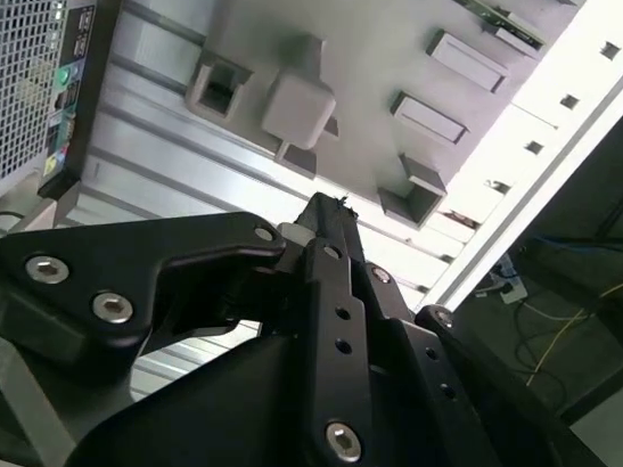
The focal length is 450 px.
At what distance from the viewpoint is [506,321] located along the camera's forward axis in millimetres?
1499

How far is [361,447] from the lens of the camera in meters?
0.064

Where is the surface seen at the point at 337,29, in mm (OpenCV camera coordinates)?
(18, -140, 312)

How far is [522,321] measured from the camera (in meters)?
1.493

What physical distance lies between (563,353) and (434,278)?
1.394 meters

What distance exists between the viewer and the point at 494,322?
1.506m

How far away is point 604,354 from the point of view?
154.5cm

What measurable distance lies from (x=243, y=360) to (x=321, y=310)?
0.065ft

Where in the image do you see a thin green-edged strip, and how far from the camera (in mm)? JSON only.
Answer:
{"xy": [489, 13], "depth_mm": 288}

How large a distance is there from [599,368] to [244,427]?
1875mm

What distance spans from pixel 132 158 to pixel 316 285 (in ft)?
1.035

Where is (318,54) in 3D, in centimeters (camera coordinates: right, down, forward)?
(0.4, -10.6, 26.9)

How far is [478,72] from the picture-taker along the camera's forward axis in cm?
31.7

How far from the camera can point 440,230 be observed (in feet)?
1.322

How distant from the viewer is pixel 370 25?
311 mm

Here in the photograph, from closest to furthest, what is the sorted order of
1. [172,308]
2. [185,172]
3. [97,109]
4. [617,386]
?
[172,308] → [97,109] → [185,172] → [617,386]

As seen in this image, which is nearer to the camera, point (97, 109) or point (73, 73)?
point (73, 73)

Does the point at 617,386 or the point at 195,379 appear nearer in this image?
the point at 195,379
